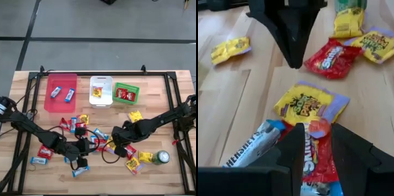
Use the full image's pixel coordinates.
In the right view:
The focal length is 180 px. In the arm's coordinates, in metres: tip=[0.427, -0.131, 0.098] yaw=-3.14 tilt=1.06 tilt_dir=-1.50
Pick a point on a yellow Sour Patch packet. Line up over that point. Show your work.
Yellow Sour Patch packet: pixel (308, 104)
Spot straight below the gripper: (323, 174)
Gap right in the picture ≈ -0.013 m
Gap up in the picture ≈ 0.091 m
Picture right, in the arm's axes = (cos(yaw), sin(yaw)) = (cos(-3.14), sin(-3.14)) = (-1.000, -0.002)
Picture up, in the arm's axes = (-sin(yaw), cos(yaw)) = (0.002, -1.000)
Move = gap right · picture right + gap up · picture up = -0.013 · (-1.000, -0.002) + 0.091 · (0.002, -1.000) = (0.013, -0.091) m
Target = tip + move = (0.427, -0.131) + (0.013, -0.091) = (0.440, -0.222) m
Distance to move = √(0.013² + (-0.091)²) = 0.092 m
Lined up before moving (within 0.02 m)? 0.092 ≥ 0.02, so no
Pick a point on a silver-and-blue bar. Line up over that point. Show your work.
Silver-and-blue bar: pixel (251, 148)
Spot straight below the gripper: (323, 174)
Gap right in the picture ≈ -0.080 m
Gap up in the picture ≈ 0.032 m
Picture right, in the arm's axes = (cos(yaw), sin(yaw)) = (cos(-3.14), sin(-3.14)) = (-1.000, -0.002)
Picture up, in the arm's axes = (-sin(yaw), cos(yaw)) = (0.002, -1.000)
Move = gap right · picture right + gap up · picture up = -0.080 · (-1.000, -0.002) + 0.032 · (0.002, -1.000) = (0.080, -0.032) m
Target = tip + move = (0.427, -0.131) + (0.080, -0.032) = (0.507, -0.163) m
Distance to move = √(0.080² + (-0.032)²) = 0.086 m
Lined up before moving (within 0.02 m)? 0.086 ≥ 0.02, so no
